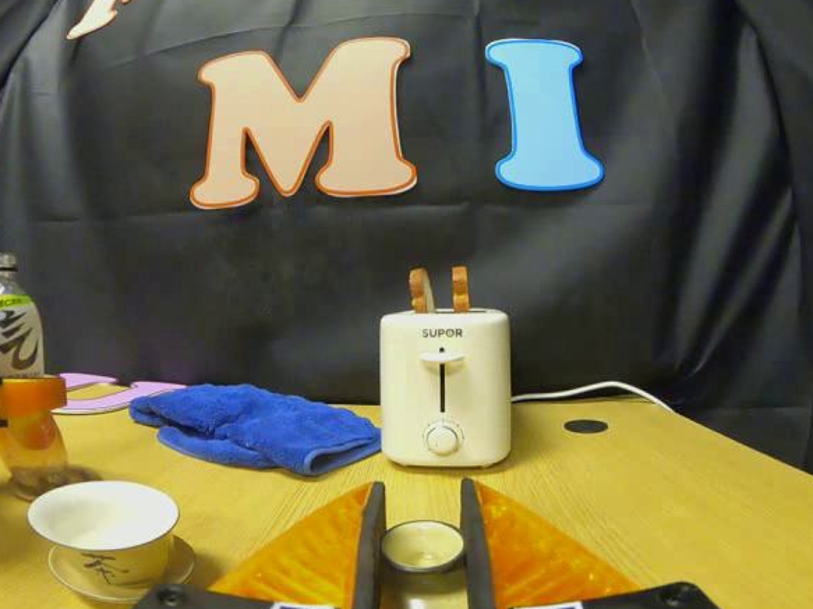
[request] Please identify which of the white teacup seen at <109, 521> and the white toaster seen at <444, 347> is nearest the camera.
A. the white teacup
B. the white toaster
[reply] A
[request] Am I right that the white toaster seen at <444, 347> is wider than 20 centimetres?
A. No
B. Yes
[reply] A
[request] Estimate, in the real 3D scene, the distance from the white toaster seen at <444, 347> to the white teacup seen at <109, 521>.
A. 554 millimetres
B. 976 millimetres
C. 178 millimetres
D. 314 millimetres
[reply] D
